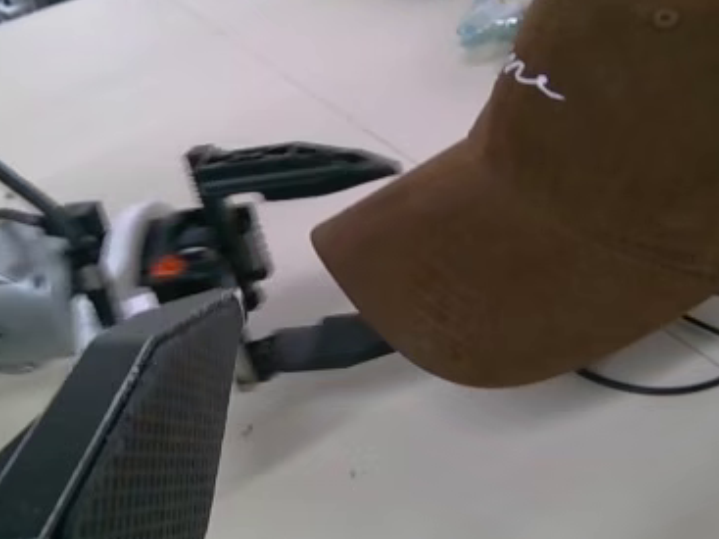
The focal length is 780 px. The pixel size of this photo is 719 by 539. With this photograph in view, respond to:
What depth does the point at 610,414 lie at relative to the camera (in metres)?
0.35

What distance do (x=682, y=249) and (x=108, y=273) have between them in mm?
220

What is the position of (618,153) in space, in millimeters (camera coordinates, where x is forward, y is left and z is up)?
(289, -99, 44)

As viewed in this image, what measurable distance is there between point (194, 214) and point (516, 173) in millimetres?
131

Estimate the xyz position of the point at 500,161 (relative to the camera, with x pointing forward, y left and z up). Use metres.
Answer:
(0.318, -0.059, 0.045)

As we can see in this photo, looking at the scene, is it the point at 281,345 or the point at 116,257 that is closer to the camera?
the point at 116,257

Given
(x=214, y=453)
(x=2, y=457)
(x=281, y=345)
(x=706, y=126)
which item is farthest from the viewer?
(x=281, y=345)

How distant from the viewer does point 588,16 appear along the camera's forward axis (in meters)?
0.29

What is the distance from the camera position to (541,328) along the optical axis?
0.991ft

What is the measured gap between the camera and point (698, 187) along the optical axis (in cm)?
28.5

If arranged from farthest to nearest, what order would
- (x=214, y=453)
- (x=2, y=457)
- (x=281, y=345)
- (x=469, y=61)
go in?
(x=469, y=61) > (x=281, y=345) > (x=214, y=453) > (x=2, y=457)

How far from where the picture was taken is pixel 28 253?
1.024 feet

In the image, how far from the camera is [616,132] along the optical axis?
28.8cm

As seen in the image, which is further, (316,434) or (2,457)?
(316,434)

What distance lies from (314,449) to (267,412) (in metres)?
0.03

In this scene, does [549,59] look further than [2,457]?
Yes

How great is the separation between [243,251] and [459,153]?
103 mm

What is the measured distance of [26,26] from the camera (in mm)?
809

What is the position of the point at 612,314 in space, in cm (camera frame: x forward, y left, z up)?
(30.2, -10.0, -1.8)

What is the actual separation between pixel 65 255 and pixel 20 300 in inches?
0.96

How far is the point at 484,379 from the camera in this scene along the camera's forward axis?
0.981 feet

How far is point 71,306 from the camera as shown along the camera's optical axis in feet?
1.02

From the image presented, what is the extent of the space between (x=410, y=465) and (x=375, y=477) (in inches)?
0.66
